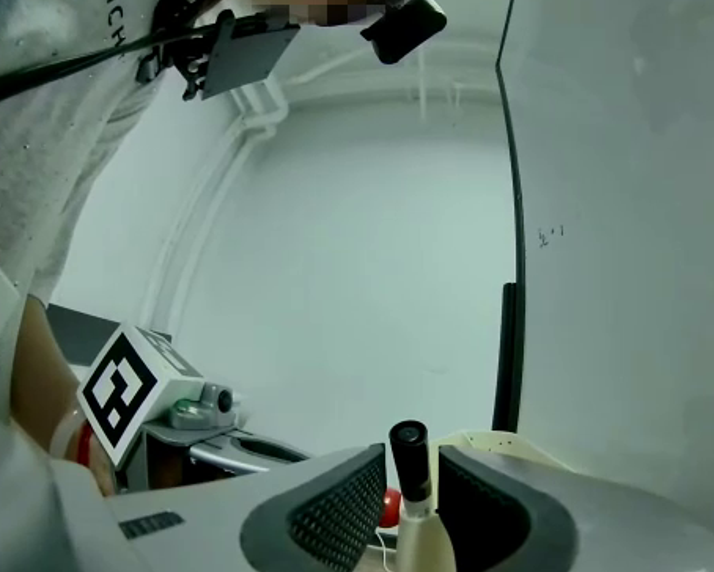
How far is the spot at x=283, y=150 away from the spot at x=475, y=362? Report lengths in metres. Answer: That's roughly 2.617 metres.
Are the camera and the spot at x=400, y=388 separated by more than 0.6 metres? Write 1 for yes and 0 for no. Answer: 1
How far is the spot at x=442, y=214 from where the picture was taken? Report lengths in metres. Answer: Depth: 1.606 metres.
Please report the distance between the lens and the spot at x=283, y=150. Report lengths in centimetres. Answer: Around 236.3 centimetres.
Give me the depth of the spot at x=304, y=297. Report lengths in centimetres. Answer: The spot at x=304, y=297 sits about 165.8 centimetres away.
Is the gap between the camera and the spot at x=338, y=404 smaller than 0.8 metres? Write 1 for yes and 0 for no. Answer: 0
